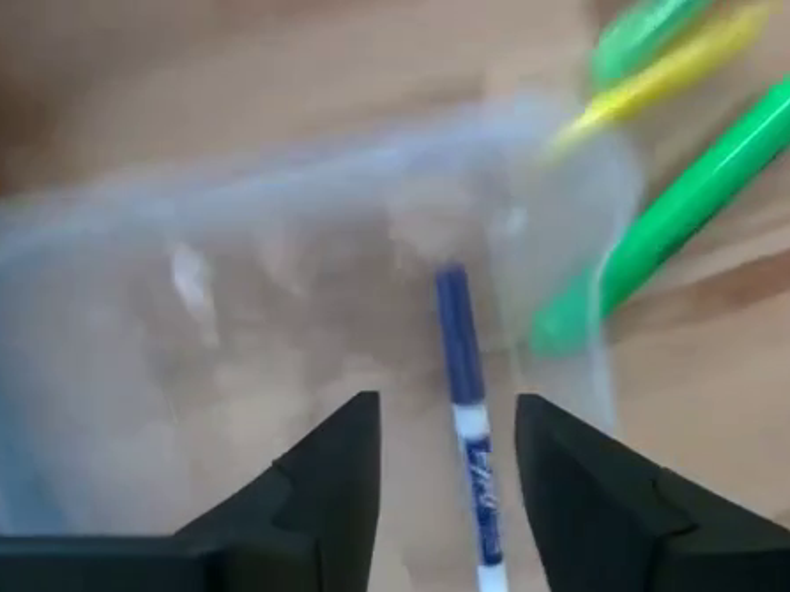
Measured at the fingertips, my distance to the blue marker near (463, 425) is 10.3 centimetres.
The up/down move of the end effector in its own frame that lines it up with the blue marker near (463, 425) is 5.1 centimetres down.
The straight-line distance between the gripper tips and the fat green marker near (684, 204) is 13.0 centimetres.
